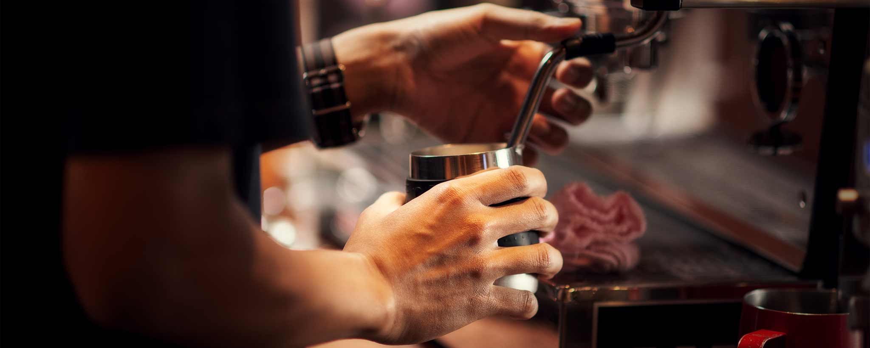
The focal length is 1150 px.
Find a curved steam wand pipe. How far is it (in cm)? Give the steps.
Pixel: (571, 53)
Edge pixels: (507, 142), (662, 11)
Span in the image = √((662 − 507)² + (142 − 11)²) = 203 px
True span ≈ 14.8 cm
Depth = focal length × true span / span in the image = 1150 × 14.8 / 203 = 83.8 cm
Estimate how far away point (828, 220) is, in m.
0.898
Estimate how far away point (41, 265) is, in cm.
67.4
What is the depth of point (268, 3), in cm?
64.2
